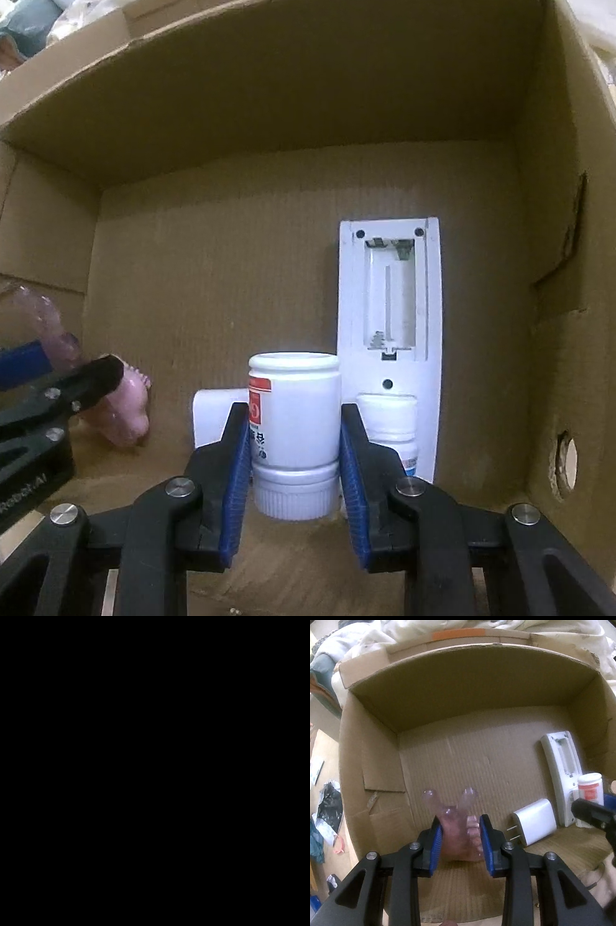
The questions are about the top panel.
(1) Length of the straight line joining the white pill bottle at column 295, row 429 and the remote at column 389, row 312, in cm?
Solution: roughly 7.9 cm
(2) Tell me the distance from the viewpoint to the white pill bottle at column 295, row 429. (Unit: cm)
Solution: roughly 9.7 cm
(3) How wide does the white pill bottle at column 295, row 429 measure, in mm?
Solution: roughly 24 mm
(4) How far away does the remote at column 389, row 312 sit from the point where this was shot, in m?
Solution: roughly 0.158 m
